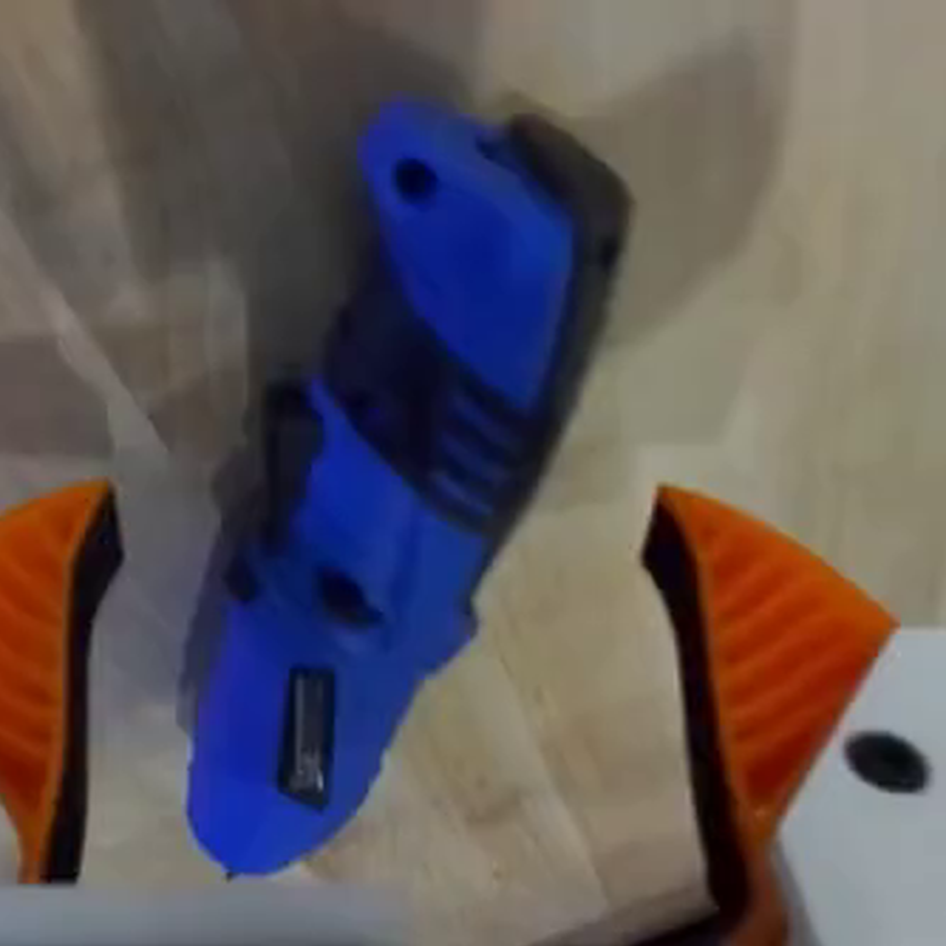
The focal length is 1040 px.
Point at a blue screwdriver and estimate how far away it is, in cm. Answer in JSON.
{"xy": [412, 454], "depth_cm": 17.2}
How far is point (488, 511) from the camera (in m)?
0.178
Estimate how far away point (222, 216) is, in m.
0.185
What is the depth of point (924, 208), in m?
0.223
